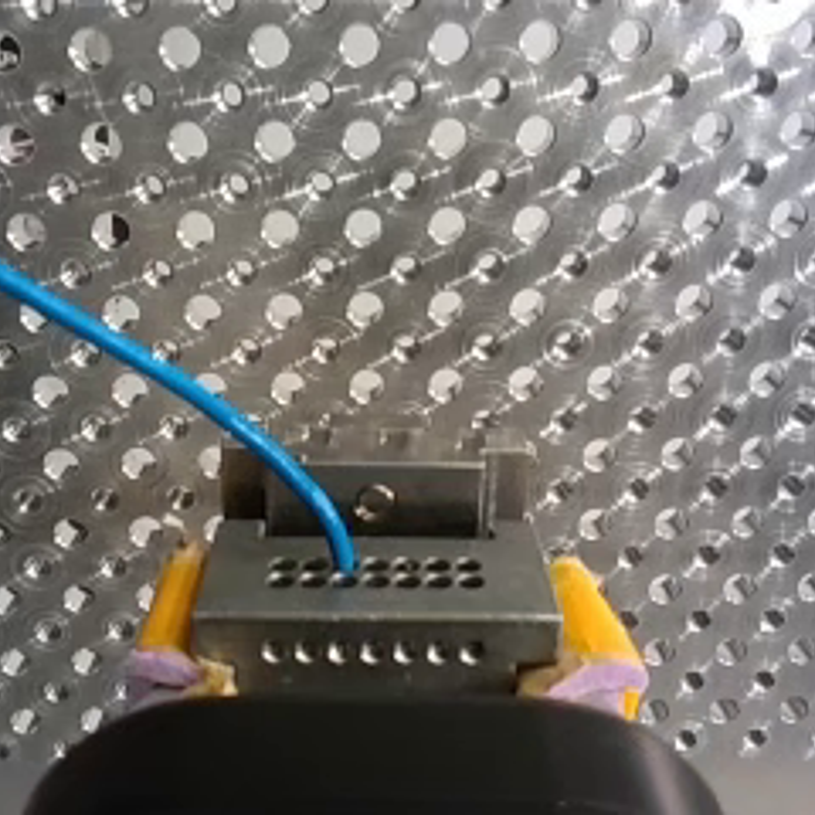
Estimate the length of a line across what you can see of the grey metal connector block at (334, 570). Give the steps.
Physical size: about 4.1 cm
Edge pixels: (202, 570), (548, 570)
Size in the image = 548 - 202 = 346 px
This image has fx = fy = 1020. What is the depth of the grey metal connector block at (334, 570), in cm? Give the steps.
Depth = focal length * physical size / size in the image = 1020 * 4.1 / 346 = 12.1 cm
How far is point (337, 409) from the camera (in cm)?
26.0
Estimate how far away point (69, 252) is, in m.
0.24
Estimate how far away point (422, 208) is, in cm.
24.2
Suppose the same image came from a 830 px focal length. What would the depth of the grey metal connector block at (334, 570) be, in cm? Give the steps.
Depth = focal length * physical size / size in the image = 830 * 4.1 / 346 = 9.8 cm
